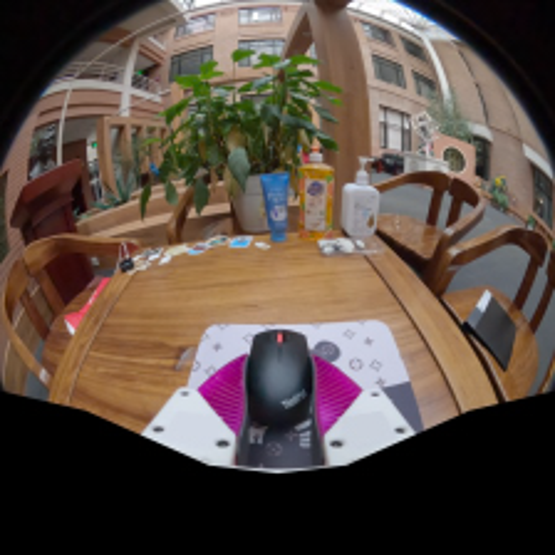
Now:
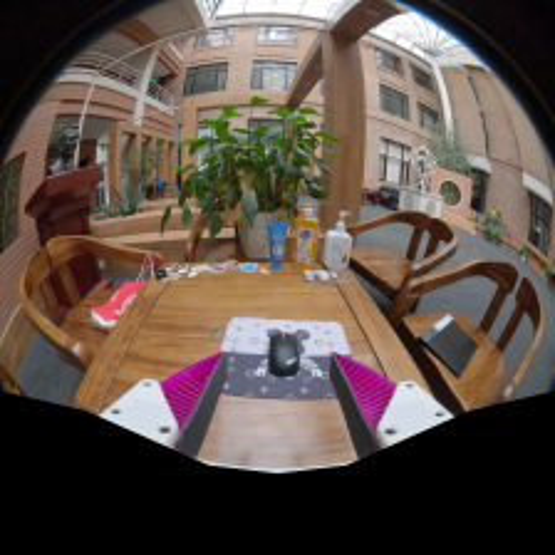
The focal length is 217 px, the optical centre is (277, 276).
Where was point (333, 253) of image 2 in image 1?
[355, 214]
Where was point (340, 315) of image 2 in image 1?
[382, 308]
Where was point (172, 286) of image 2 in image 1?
[137, 280]
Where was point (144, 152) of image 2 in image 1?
[135, 142]
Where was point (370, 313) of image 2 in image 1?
[422, 300]
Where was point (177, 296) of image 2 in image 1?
[139, 294]
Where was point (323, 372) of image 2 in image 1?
hidden
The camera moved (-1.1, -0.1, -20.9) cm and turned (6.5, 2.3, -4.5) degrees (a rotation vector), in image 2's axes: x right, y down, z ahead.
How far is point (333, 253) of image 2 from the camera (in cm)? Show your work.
Match in image 1: (355, 214)
Lens distortion: too large to triangulate
Depth: about 71.0 cm
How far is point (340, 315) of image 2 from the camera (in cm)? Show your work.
Match in image 1: (382, 308)
Lens distortion: too large to triangulate
Depth: about 51.0 cm
